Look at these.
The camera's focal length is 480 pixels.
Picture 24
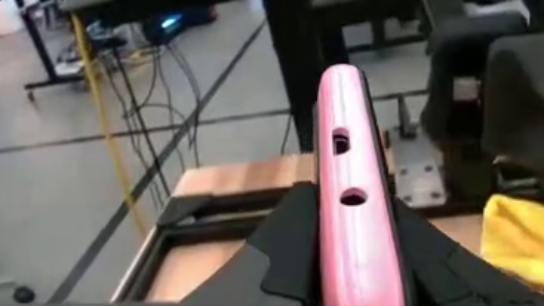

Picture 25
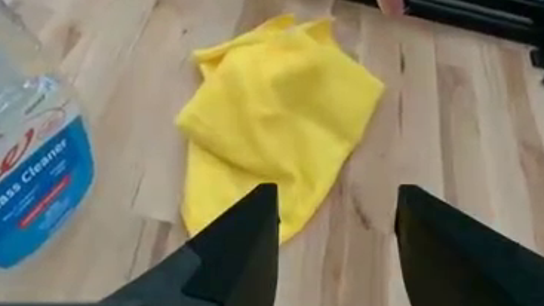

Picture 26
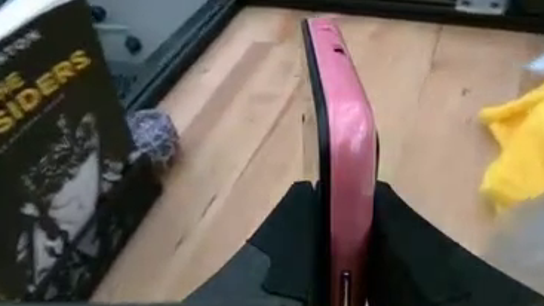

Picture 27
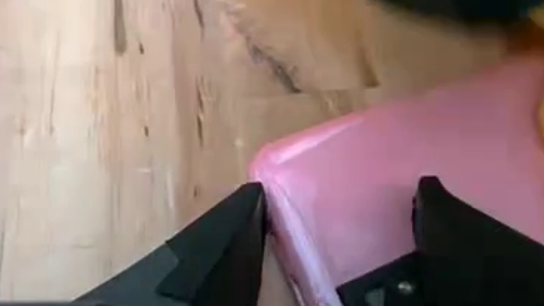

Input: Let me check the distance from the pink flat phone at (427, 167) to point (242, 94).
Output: 5 centimetres
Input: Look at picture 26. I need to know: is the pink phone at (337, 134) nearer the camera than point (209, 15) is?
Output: Yep
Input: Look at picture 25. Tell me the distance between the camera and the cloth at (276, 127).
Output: 39 centimetres
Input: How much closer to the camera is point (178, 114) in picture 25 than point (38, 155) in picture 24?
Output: 251 centimetres
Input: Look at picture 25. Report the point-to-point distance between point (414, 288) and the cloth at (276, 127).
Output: 30 centimetres
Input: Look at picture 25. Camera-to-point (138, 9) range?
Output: 49 centimetres
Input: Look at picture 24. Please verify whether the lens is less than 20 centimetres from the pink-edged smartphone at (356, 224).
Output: Yep
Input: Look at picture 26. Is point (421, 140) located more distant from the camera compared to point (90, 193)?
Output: Yep
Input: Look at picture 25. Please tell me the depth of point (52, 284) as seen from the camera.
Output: 34 centimetres
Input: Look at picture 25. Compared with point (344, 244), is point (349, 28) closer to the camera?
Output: Nope
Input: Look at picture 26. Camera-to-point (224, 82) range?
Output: 54 centimetres
